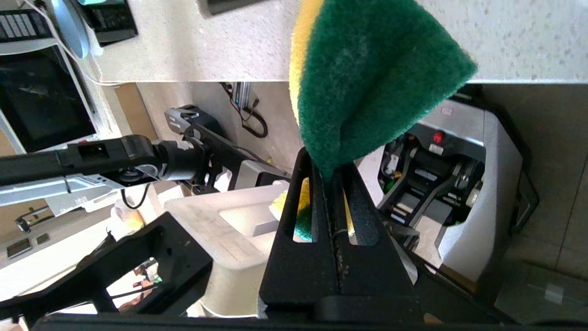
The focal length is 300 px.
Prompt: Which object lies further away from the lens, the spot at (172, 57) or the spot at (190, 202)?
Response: the spot at (172, 57)

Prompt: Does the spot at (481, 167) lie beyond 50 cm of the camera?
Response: yes

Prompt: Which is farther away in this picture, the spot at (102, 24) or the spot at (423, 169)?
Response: the spot at (423, 169)

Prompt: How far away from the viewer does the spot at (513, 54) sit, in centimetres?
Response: approximately 21.0 cm

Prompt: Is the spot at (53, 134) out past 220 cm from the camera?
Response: no

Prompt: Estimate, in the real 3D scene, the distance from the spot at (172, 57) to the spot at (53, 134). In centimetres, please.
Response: approximately 94.1 cm

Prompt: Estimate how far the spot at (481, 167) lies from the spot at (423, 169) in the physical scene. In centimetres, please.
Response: approximately 17.8 cm

